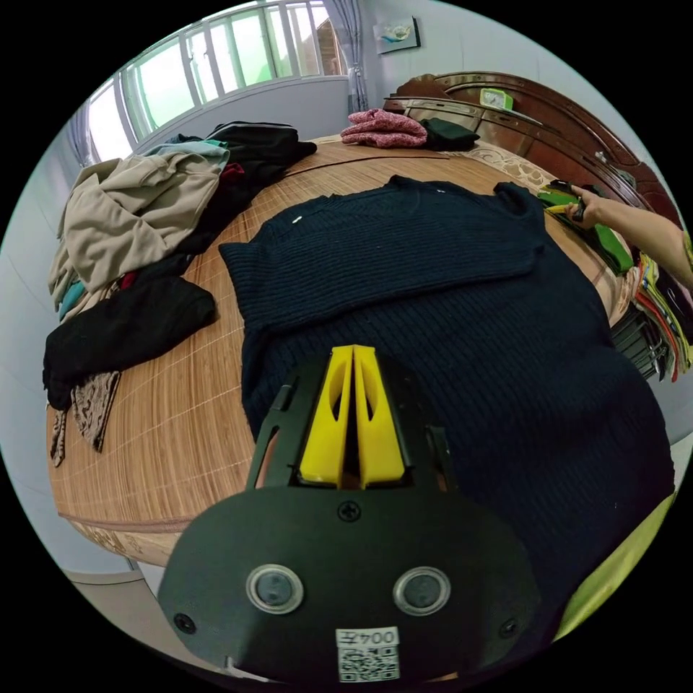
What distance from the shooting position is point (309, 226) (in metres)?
0.32

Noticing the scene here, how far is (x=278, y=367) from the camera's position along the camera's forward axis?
192 millimetres

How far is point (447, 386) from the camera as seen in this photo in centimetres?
16.9

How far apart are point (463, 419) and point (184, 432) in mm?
287

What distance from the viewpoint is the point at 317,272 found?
247mm

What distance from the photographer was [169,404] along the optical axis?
0.630 feet

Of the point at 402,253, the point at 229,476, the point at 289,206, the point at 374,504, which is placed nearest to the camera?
the point at 374,504

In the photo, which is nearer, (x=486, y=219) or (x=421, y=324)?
(x=421, y=324)

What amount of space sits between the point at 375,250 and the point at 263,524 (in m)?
0.30

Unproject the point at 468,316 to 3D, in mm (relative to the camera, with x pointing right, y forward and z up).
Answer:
(132, 202, 41)

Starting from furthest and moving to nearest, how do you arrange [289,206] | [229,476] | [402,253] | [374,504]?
1. [289,206]
2. [402,253]
3. [229,476]
4. [374,504]

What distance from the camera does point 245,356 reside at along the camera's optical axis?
18.9 centimetres

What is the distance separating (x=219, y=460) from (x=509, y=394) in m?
0.29

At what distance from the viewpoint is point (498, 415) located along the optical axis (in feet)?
0.49

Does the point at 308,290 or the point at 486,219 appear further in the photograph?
the point at 486,219

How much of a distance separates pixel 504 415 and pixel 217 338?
0.33m

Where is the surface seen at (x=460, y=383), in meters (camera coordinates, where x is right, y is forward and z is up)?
(0.102, 0.169, -0.028)

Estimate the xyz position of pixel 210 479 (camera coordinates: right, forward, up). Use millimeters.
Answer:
(-138, 152, -126)

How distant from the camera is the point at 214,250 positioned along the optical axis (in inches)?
13.83

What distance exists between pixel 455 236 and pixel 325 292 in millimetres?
234

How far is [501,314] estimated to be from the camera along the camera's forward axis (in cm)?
19.9

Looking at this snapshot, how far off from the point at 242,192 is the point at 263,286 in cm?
43.7

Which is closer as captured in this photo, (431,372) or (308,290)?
(431,372)
